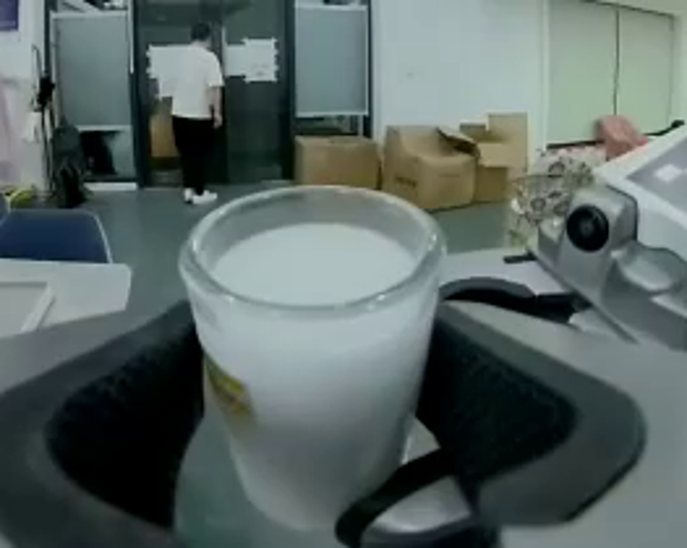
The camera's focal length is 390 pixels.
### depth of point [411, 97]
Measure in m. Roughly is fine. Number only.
3.9

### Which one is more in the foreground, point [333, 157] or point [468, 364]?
point [468, 364]

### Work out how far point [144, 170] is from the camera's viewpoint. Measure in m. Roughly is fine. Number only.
3.7

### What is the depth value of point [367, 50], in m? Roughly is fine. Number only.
3.8

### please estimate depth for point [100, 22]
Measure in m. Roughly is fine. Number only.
2.9

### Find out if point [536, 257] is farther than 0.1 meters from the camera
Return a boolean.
true

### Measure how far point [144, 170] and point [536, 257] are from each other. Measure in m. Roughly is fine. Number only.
4.3

